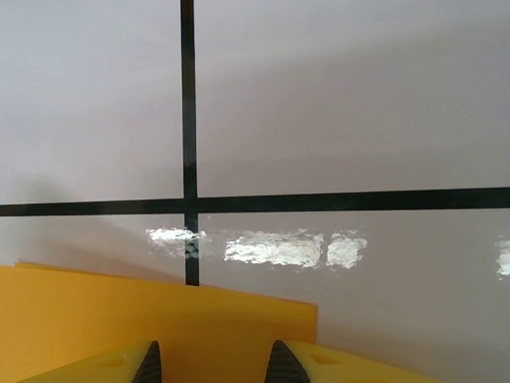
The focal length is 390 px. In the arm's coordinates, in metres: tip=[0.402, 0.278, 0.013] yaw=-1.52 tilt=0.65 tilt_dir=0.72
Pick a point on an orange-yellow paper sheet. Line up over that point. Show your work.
Orange-yellow paper sheet: pixel (5, 324)
Spot straight below the gripper: (227, 354)
Error right in the image ~ -0.077 m
Error up in the image ~ 0.001 m
Image right, in the arm's axes = (cos(yaw), sin(yaw)) = (cos(-1.52), sin(-1.52)) = (0.051, -0.999)
Image up, in the arm's axes = (-sin(yaw), cos(yaw)) = (0.999, 0.051)
Move = error right * image right + error up * image up = -0.077 * (0.051, -0.999) + 0.001 * (0.999, 0.051) = (-0.003, 0.077) m
New position = tip + move = (0.402, 0.278) + (-0.003, 0.077) = (0.399, 0.355) m
Distance to move = sqrt((-0.003)**2 + 0.077**2) = 0.077 m
Lined up already (within 0.02 m)? 0.077 >= 0.02, so no
